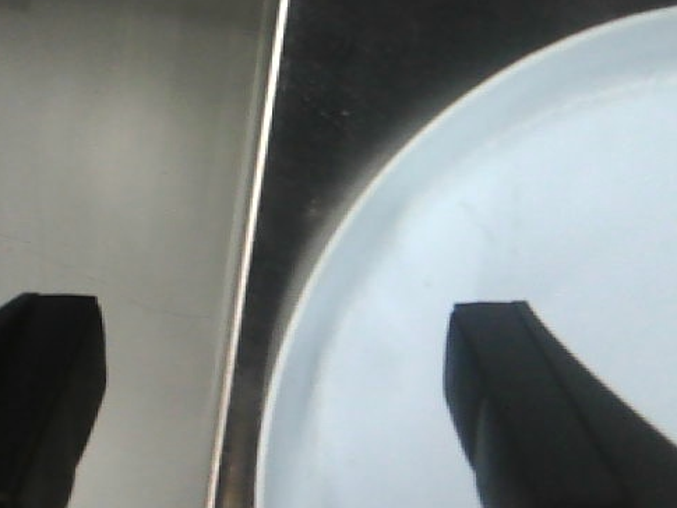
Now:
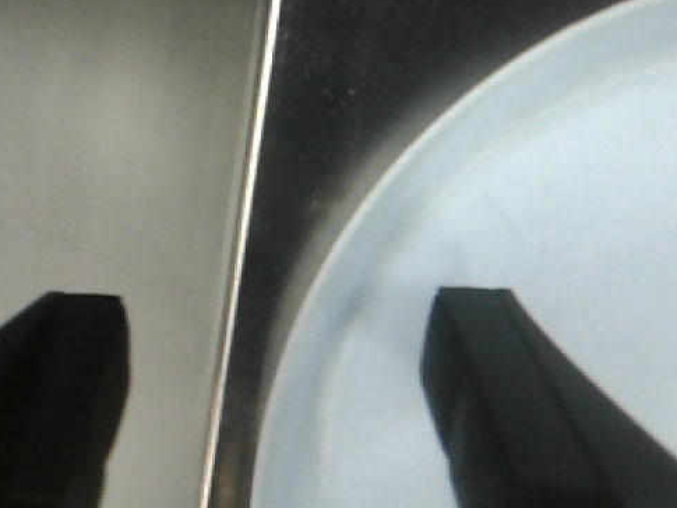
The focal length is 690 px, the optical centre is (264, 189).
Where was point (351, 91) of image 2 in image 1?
[344, 112]
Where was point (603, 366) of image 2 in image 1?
hidden
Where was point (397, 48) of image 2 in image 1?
[384, 74]
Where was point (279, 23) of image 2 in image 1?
[282, 54]
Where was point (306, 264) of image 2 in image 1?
[305, 264]
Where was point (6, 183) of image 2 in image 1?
[12, 211]
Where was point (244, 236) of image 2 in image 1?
[251, 239]
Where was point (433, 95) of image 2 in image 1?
[416, 116]
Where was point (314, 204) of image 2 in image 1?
[313, 211]
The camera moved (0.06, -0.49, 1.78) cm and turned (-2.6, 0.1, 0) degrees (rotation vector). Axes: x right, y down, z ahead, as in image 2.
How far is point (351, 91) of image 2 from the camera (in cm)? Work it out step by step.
In image 1: (344, 112)
Lens distortion: small
Corrected for the turn = (344, 112) rotated by (2.6, -0.1, 0) degrees = (343, 80)
Parallax in y = 80 − 91 = -11 px
Pixels from centre = 80 − 189 = -109 px
Depth = (focal length × move down − pixels from centre × move ahead) / parallax = (690 × (-0.49) − (-109) × 1.78) / (-11) = (-338.1 − (-194.02)) / (-11) = -144.08 / (-11) = 13.1 cm
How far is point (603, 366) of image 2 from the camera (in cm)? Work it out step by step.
In image 1: hidden, so can't triangulate
Depth ≈ 13.6 cm
